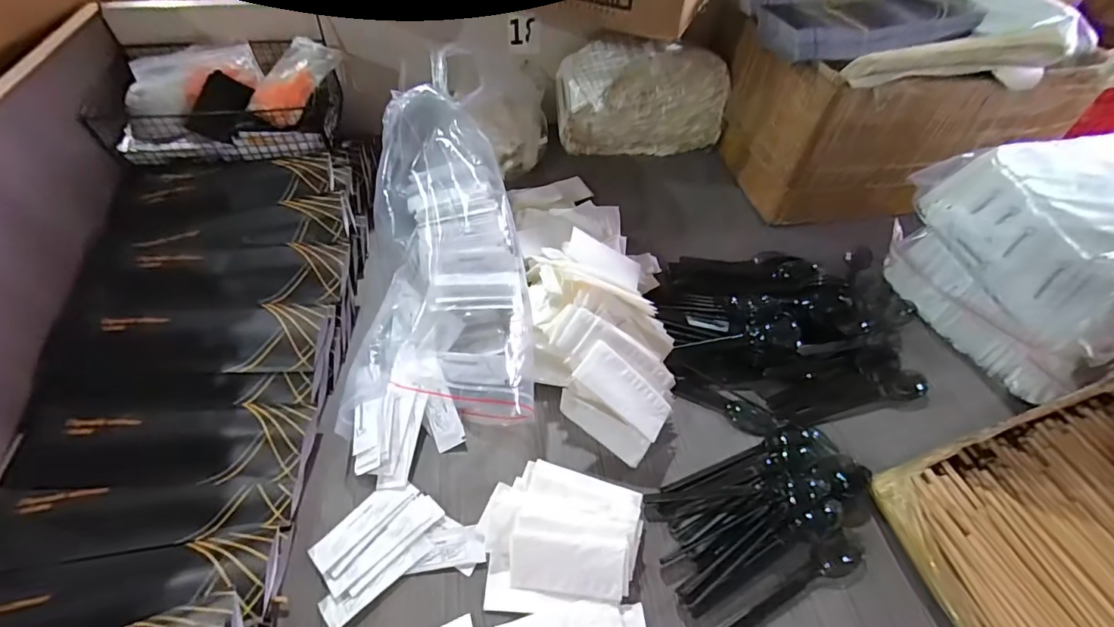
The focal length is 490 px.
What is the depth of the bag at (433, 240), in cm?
50.5
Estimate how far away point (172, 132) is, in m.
0.617
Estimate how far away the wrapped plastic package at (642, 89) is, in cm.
77.8
